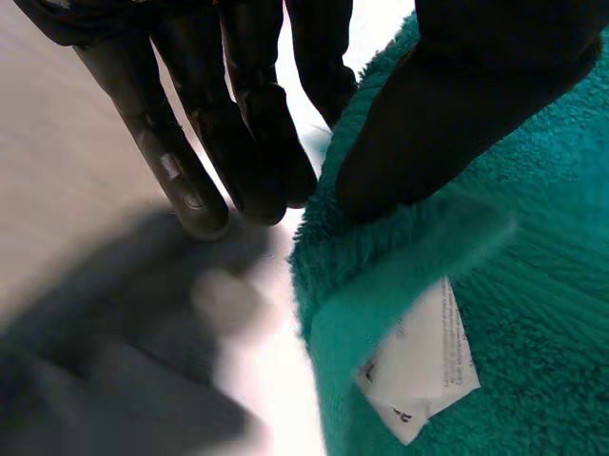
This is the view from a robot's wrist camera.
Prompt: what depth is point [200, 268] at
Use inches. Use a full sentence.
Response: Judging by eye, point [200, 268] is 11.3 inches from the camera.

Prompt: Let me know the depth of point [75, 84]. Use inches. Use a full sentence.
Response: Judging by eye, point [75, 84] is 21.3 inches from the camera.

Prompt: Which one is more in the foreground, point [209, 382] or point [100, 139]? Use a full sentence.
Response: In this photo, of point [209, 382] and point [100, 139], the one closer to the camera is point [209, 382].

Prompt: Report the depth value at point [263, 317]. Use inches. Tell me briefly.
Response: Point [263, 317] appears at a camera distance of 11.1 inches.

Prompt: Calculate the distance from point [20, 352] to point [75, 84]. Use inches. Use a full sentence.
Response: Measured in 3D, the distance from point [20, 352] to point [75, 84] is 17.5 inches.

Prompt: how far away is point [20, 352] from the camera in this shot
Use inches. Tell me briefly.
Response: The image puts point [20, 352] at a depth of 9.7 inches.

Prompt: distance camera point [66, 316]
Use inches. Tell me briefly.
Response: From the lens, point [66, 316] is about 10.0 inches away.

